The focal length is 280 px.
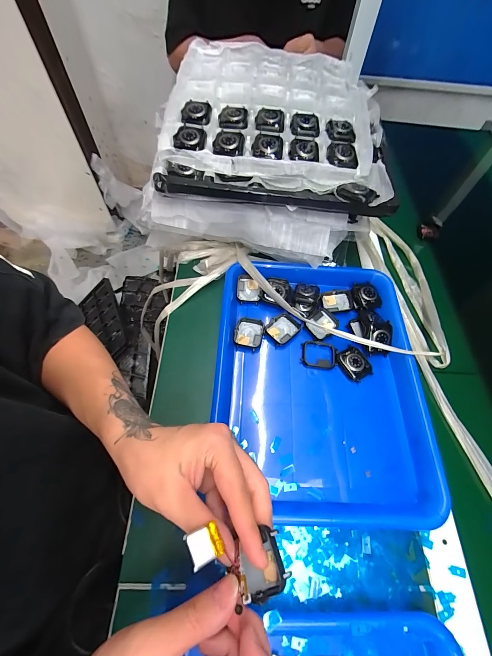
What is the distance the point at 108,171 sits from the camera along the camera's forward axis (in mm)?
1246

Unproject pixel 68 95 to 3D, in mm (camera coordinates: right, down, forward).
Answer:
(-610, -803, 1041)

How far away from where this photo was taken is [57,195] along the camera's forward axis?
125.6 cm

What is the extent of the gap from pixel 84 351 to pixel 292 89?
17.74 inches

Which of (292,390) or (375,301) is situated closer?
(292,390)

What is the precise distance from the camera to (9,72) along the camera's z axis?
0.945m

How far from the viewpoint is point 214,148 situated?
14.67 inches

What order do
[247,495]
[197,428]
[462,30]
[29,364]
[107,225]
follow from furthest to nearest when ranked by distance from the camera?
[107,225], [462,30], [29,364], [197,428], [247,495]

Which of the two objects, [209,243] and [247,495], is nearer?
[247,495]

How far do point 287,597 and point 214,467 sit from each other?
6.71 inches

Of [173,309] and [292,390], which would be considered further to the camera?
[173,309]

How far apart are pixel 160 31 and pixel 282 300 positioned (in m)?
1.383

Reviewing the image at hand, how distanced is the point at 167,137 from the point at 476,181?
83.3 cm

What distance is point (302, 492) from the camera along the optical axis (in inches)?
11.61

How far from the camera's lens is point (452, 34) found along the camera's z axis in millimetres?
959

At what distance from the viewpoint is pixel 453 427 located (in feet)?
1.107

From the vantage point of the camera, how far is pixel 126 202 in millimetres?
1335

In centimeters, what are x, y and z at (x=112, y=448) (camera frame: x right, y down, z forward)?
(-10.3, 9.5, 22.1)

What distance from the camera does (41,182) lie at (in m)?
1.221

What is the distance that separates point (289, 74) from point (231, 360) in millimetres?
444

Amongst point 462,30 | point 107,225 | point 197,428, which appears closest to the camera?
point 197,428

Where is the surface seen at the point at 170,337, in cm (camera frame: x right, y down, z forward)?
(-10.9, 1.6, 42.3)

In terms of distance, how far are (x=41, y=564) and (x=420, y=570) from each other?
35.6cm
